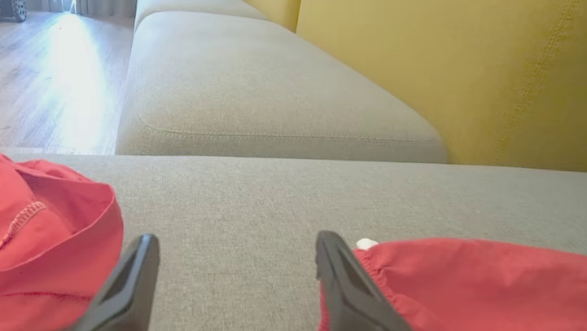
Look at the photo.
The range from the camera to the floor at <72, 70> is 188.3 centimetres.
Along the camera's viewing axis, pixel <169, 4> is 172.0 centimetres out.
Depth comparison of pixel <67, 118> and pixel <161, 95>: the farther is pixel <67, 118>.
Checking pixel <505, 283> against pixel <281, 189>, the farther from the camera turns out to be pixel <281, 189>.
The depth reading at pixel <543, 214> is 41.7 centimetres.
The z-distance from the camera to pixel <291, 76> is 80.8 centimetres.
